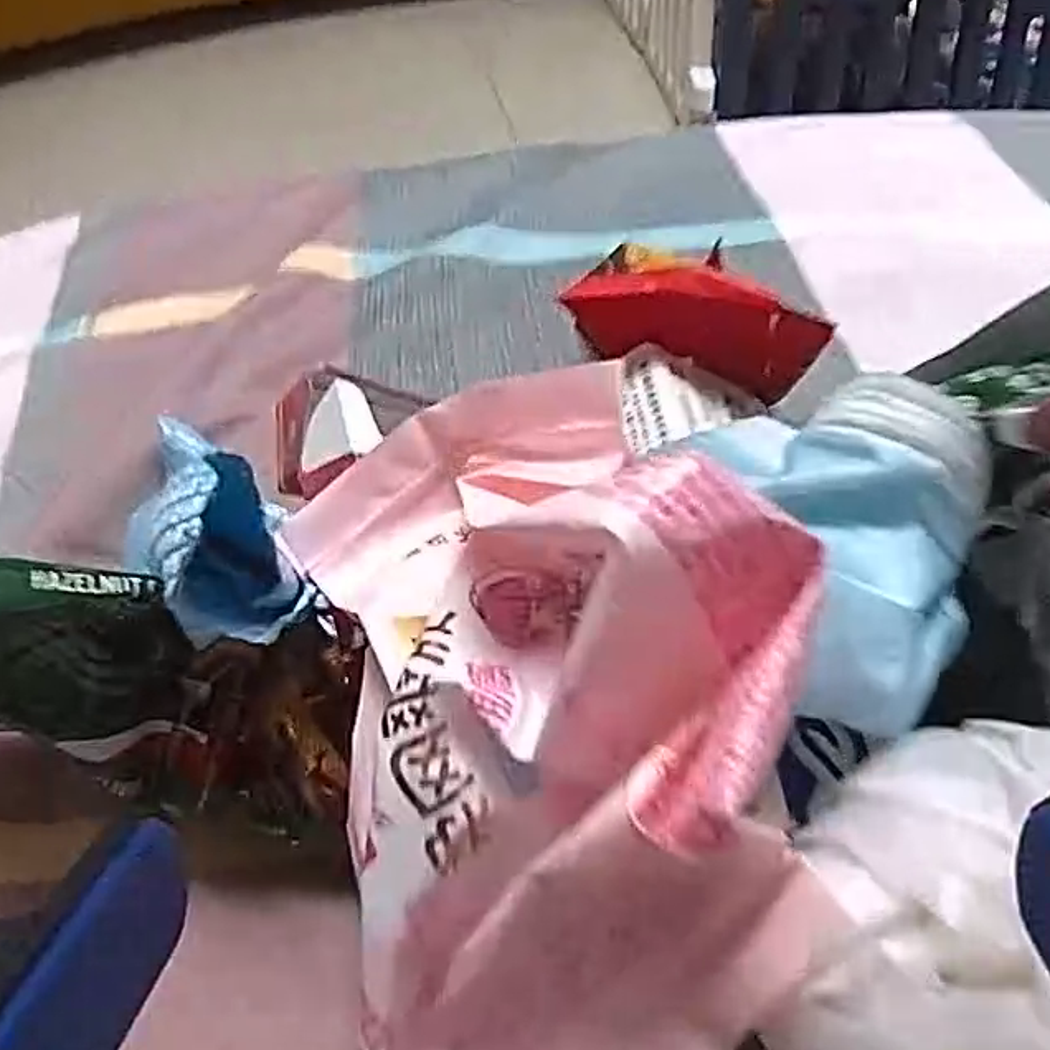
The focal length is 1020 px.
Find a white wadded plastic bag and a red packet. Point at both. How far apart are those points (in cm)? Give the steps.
White wadded plastic bag: at (930, 1040), depth ≈ 12.2 cm
Red packet: at (709, 317), depth ≈ 24.6 cm
Offset in the image plane ≈ 12.3 cm
Depth offset = 24.6 - 12.2 = 12.4 cm
Total distance = sqrt(offset in the image plane^2 + depth offset^2) = sqrt(12.3^2 + 12.4^2) = 17.5 cm
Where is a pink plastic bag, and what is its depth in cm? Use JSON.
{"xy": [590, 631], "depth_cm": 12.0}
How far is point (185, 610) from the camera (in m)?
0.145
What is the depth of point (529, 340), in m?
0.310
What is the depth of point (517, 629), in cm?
12.8
